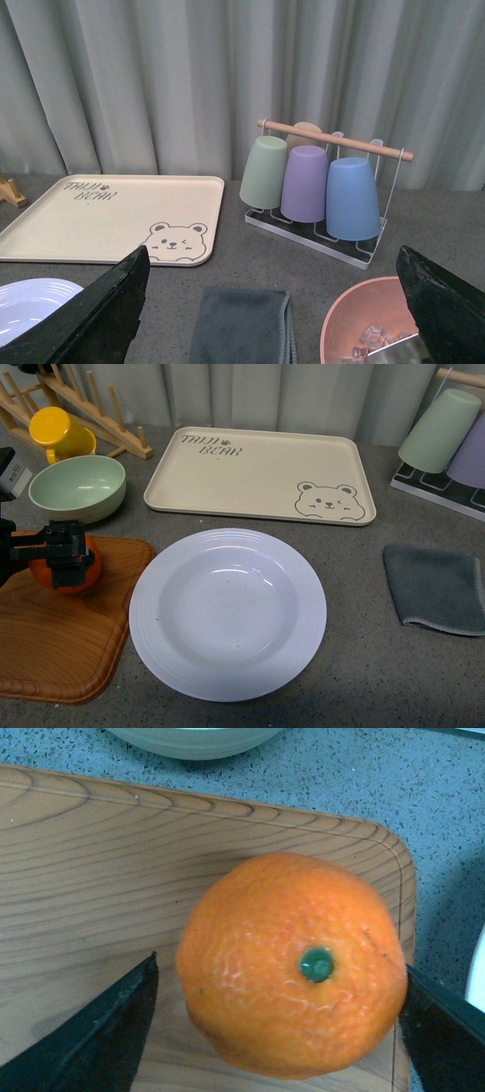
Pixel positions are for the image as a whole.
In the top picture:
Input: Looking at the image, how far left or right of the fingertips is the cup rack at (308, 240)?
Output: About 102 mm to the right.
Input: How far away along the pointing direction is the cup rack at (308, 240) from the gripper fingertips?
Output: About 320 mm.
